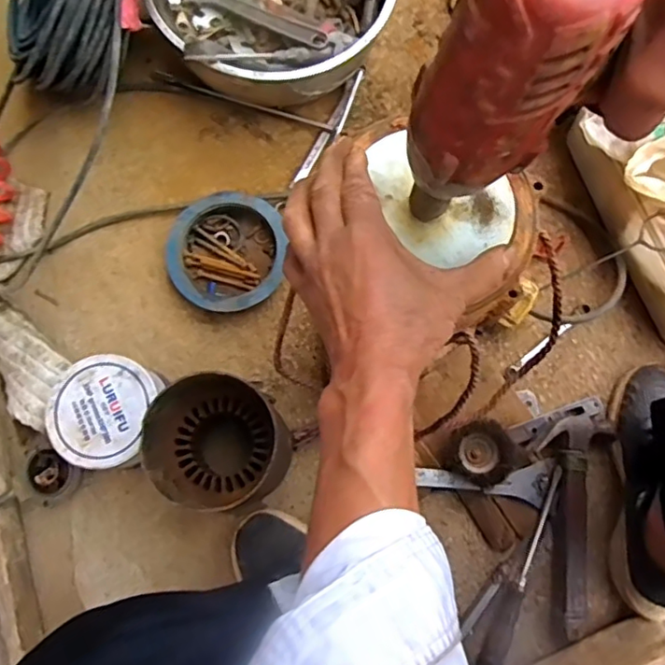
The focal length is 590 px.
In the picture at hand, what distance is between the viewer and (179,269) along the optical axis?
0.71m

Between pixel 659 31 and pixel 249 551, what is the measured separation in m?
0.59

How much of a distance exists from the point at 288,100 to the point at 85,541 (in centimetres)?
59.5

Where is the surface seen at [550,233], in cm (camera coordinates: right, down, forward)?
(28.0, -12.8, 75.2)

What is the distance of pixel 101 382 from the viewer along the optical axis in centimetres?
62.4

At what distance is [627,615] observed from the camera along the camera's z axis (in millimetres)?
654

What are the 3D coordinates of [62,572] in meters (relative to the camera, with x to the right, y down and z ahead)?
(-0.307, 0.272, 0.666)

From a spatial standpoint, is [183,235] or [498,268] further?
[183,235]

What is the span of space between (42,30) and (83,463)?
47.3cm

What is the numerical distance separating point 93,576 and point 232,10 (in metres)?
0.70

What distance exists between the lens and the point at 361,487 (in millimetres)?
290

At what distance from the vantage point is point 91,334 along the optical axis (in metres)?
0.71

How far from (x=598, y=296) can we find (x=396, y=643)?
0.62 metres

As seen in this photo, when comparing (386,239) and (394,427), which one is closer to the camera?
(394,427)

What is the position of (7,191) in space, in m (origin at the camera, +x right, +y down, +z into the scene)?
(-0.424, -0.184, 0.763)

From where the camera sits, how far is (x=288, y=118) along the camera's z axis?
785 mm

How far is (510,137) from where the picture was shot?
243 millimetres

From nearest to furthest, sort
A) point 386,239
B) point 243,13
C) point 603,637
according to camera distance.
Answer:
point 386,239
point 603,637
point 243,13

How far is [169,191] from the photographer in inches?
30.14

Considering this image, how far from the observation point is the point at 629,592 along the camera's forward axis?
634mm

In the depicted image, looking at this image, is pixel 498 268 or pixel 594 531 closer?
pixel 498 268

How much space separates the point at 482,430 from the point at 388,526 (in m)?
0.40

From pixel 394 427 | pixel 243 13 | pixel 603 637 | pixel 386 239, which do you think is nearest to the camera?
pixel 394 427
